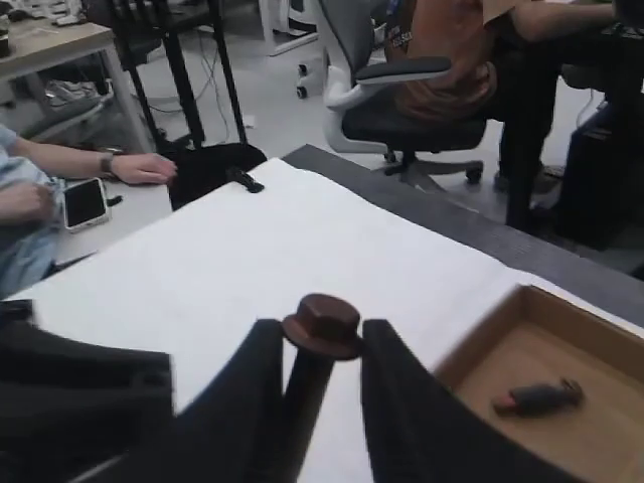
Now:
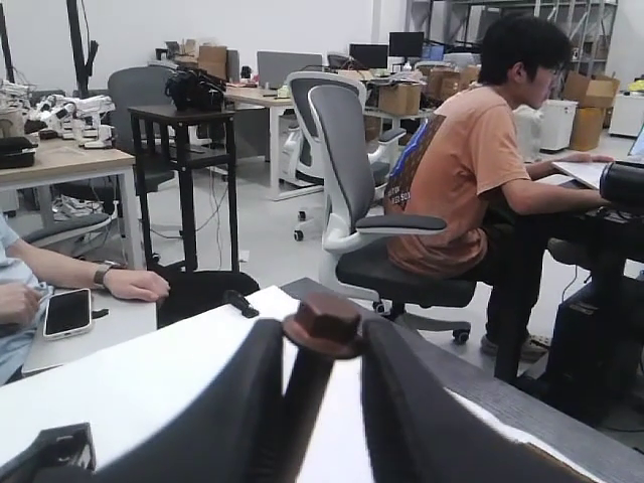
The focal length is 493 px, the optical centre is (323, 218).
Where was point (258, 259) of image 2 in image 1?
[265, 123]
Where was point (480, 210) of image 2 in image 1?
[488, 42]
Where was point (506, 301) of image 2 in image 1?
[517, 137]
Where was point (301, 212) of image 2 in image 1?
[301, 66]
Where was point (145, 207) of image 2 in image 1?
[138, 82]
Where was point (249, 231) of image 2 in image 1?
[249, 94]
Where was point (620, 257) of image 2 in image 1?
[636, 76]
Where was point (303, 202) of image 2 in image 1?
[302, 54]
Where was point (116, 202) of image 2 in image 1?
[108, 80]
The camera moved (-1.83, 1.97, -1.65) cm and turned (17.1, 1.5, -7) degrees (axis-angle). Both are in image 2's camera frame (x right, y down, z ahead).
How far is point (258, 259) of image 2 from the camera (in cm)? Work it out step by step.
Match in image 1: (265, 123)
Lens distortion: small
Without the rotation = (265, 123) rotated by (-17.1, -1.5, 7) degrees = (256, 264)
Shift in y = 264 - 259 = 5 px, too small to triangulate
Depth by eye: about 265.4 cm
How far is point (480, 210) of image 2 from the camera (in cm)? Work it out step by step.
Match in image 1: (488, 42)
Lens distortion: small
Without the rotation = (488, 42) rotated by (-17.1, -1.5, 7) degrees = (476, 215)
Shift in y = 215 - 210 = 5 px, too small to triangulate
Depth by eye: about 146.2 cm
